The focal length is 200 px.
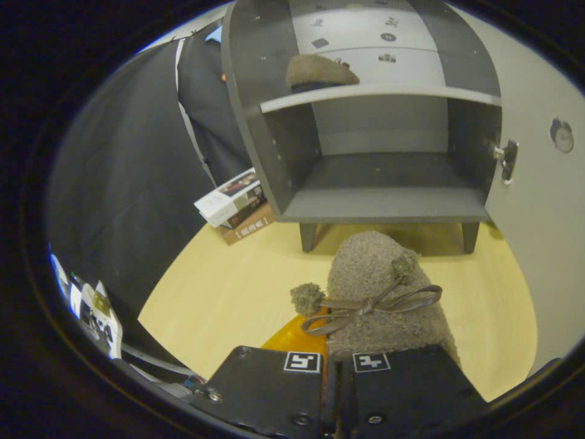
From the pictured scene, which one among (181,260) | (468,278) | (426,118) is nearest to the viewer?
(468,278)

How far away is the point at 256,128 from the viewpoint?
0.825 feet

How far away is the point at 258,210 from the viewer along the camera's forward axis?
0.546 meters

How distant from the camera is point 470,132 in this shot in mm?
227

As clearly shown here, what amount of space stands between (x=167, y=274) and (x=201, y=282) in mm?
185

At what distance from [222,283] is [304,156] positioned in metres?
0.374

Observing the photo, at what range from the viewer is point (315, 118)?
1.521 ft

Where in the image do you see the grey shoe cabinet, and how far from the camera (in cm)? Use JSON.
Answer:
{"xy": [384, 207], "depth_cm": 28.1}

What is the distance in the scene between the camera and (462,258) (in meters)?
0.278

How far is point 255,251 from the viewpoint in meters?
0.487

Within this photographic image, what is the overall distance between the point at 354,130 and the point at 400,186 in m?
0.246

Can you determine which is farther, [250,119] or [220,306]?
[220,306]

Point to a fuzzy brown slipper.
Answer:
(375, 288)

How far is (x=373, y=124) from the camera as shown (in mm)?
423

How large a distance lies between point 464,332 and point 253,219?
21.36 inches

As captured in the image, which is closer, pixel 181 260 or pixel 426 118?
pixel 426 118

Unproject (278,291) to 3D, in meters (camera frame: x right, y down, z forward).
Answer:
(-0.033, 0.156, 0.363)

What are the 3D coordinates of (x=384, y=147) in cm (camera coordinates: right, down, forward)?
(23.2, -22.1, 45.3)

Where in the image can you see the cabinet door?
(554,200)

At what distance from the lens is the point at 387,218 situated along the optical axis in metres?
0.264
